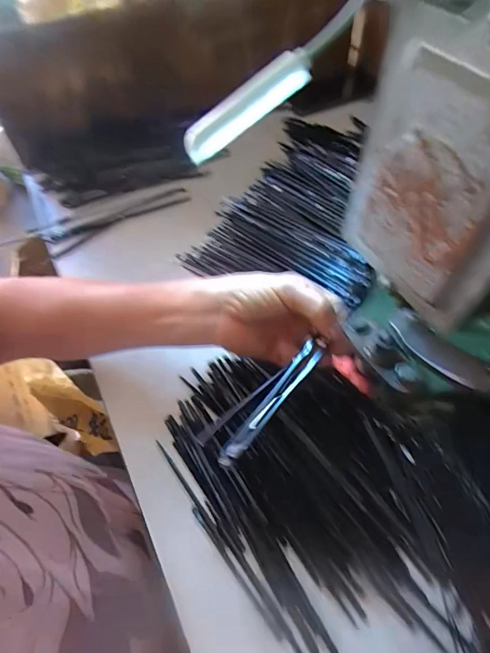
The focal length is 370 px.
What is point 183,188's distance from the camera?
502 mm

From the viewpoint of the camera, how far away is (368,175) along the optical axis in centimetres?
18.8

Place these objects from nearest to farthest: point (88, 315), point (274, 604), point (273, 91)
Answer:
point (273, 91) → point (274, 604) → point (88, 315)

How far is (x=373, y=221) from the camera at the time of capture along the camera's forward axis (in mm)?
192

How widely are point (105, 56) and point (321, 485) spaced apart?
1.979 feet

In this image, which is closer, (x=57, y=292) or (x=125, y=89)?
(x=57, y=292)

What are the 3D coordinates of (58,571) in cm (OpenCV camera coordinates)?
(-10.1, 13.2, 19.8)

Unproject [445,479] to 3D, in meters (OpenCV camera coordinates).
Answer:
(0.155, 0.119, 0.285)

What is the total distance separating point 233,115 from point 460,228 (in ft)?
0.497

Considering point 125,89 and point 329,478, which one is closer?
point 329,478

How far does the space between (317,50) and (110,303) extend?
8.85 inches

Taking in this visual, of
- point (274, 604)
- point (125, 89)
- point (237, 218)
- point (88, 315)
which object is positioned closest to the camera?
point (274, 604)

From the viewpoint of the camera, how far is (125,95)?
0.580 metres

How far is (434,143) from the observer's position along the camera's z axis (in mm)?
144

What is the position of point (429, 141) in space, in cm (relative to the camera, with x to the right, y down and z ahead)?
(7.3, -7.3, 14.6)

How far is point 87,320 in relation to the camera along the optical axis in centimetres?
29.9

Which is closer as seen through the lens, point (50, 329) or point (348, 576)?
point (348, 576)

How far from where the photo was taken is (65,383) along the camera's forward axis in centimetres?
44.2

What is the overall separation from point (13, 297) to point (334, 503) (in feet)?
0.996

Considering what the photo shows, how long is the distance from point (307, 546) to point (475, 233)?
23.4cm

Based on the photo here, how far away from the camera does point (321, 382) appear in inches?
13.12

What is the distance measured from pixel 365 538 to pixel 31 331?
0.306 metres

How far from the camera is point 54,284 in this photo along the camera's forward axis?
0.310 m
